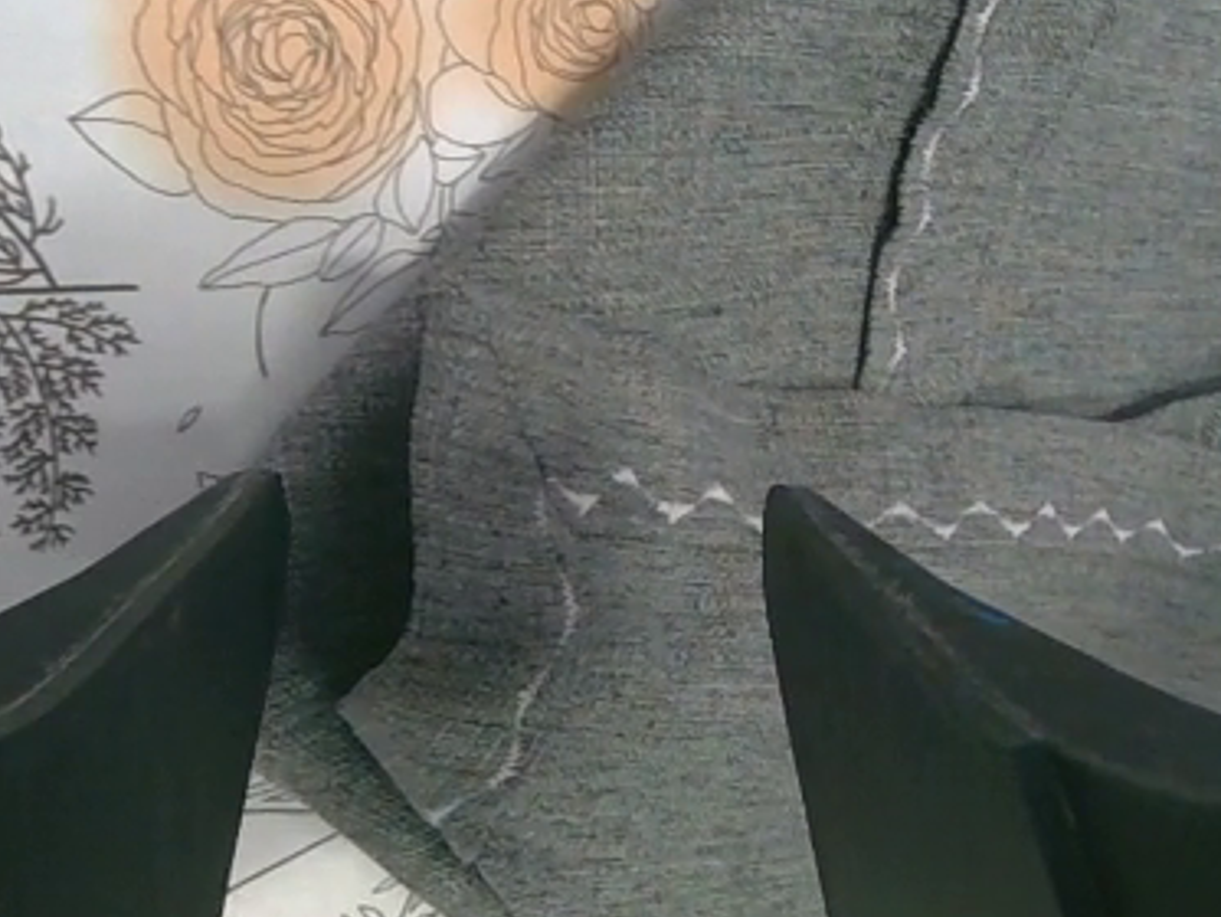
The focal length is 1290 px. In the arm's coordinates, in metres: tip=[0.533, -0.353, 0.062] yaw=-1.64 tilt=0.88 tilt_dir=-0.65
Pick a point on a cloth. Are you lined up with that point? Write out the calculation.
Cloth: pixel (1150, 384)
Spot straight below the gripper: (467, 487)
Error right in the image ≈ 0.171 m
Error up in the image ≈ -0.009 m (as if seen from straight overhead; perspective puts the point's pixel above the landing spot)
Image right, in the arm's axes = (cos(yaw), sin(yaw)) = (cos(-1.64), sin(-1.64)) = (-0.069, -0.998)
Image up, in the arm's axes = (-sin(yaw), cos(yaw)) = (0.998, -0.069)
Move = error right · image right + error up · image up = 0.171 · (-0.069, -0.998) + (-0.009) · (0.998, -0.069) = (-0.021, -0.170) m
Target = tip + move = (0.533, -0.353) + (-0.021, -0.170) = (0.512, -0.523) m
Length of the move = √((-0.021)² + (-0.170)²) = 0.171 m
Lined up (within 0.02 m)? 0.171 ≥ 0.02, so no
